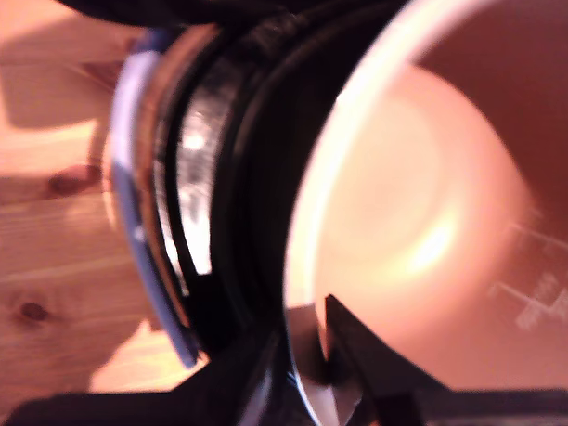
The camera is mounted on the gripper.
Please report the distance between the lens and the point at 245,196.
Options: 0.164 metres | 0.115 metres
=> 0.164 metres
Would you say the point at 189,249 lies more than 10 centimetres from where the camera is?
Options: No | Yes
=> Yes
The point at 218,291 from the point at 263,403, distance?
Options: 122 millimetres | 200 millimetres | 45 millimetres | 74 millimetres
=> 74 millimetres
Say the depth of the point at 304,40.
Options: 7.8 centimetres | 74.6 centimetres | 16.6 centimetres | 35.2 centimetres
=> 16.6 centimetres
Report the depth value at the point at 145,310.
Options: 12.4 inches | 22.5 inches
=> 12.4 inches
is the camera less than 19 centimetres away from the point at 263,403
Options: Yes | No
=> Yes
